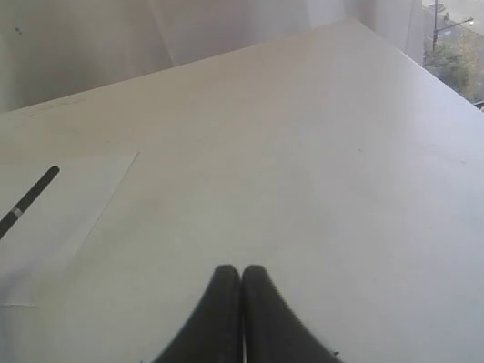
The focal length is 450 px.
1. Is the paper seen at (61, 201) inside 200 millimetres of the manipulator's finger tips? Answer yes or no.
no
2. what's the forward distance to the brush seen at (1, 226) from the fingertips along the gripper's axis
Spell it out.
two hundred forty-one millimetres
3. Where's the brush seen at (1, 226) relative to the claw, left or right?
left
